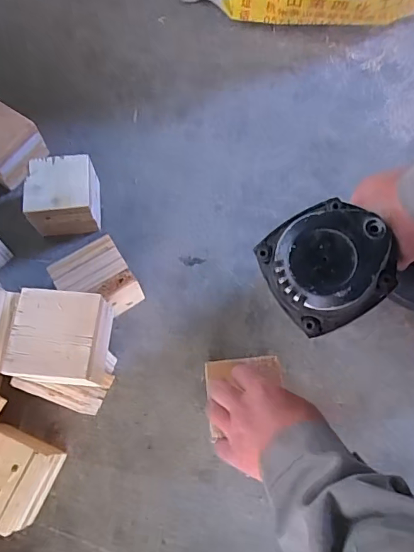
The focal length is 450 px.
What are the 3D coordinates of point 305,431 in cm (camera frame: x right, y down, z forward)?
(9.1, 14.4, 41.5)

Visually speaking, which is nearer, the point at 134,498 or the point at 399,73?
the point at 134,498

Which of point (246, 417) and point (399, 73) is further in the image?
point (399, 73)

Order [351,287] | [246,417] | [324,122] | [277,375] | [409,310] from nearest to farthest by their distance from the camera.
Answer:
[351,287], [246,417], [277,375], [409,310], [324,122]

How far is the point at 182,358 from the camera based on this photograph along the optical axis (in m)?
0.642

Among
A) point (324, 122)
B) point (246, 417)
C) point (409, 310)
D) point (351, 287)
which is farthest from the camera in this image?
point (324, 122)

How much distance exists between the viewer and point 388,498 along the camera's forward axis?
300mm

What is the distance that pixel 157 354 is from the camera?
2.106 ft

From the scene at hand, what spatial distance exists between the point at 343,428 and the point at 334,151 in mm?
445

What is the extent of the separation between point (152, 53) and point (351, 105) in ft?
1.250

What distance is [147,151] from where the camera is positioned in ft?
2.474

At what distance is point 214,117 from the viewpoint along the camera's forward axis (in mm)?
779

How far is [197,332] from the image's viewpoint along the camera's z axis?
657mm

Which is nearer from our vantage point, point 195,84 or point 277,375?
point 277,375

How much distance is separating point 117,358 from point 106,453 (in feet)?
0.408

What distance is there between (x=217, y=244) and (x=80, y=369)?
308mm

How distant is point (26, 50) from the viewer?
2.755 feet

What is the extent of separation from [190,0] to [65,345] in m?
0.731

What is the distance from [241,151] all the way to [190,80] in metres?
0.182

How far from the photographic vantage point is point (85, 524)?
57.2cm

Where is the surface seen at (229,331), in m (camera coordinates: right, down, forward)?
(0.034, 0.080, 0.657)

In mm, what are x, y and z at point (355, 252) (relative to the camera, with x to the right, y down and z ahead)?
(122, -19, 362)

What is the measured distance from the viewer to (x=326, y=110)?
2.571ft
